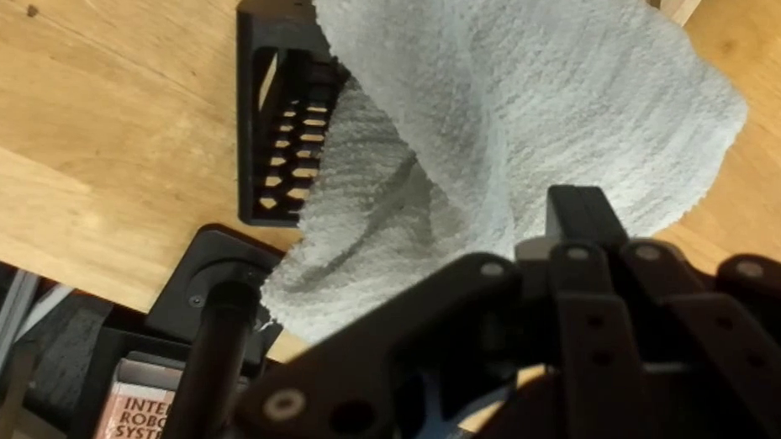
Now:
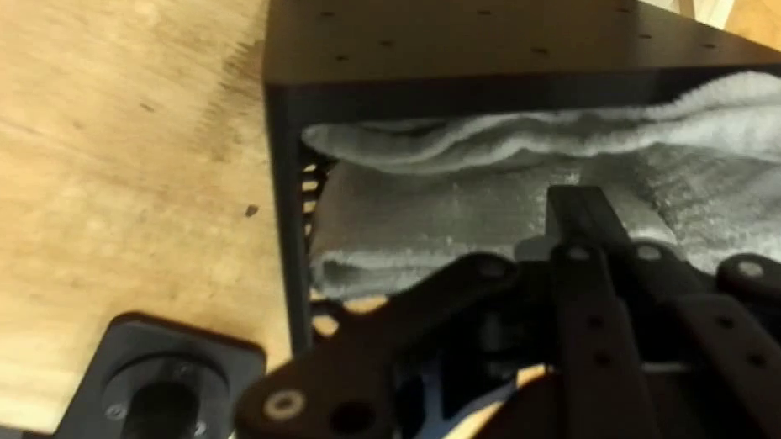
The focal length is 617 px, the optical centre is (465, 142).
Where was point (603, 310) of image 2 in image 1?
on the gripper
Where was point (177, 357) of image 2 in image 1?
[246, 263]
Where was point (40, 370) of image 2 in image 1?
[143, 261]
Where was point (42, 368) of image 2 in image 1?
[145, 260]
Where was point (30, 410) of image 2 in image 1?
[132, 293]
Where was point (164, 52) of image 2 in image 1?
hidden
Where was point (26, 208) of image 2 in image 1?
[149, 132]
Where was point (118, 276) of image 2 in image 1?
[209, 193]
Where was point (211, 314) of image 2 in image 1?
[274, 233]
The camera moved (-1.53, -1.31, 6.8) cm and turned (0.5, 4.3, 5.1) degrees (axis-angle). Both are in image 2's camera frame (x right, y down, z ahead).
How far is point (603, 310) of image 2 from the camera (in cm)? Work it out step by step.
Same point in image 1: it moves with the camera, so can't triangulate
Estimated depth ≈ 10.0 cm
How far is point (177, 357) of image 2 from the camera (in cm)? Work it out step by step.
Same point in image 1: (246, 263)
Lens distortion: small
Without the rotation = (246, 263) rotated by (-0.5, -4.3, -5.1) degrees = (204, 294)
Parallax in y = 294 − 357 = -63 px
Pixels from centre = 294 − 142 = 152 px
Depth = (focal length × move down − pixels from centre × move ahead) ÷ parallax = (617 × (-1.31) − 152 × 6.8) ÷ (-63) = (-808.27 − 1033.6) ÷ (-63) = -1841.87 ÷ (-63) = 29.2 cm
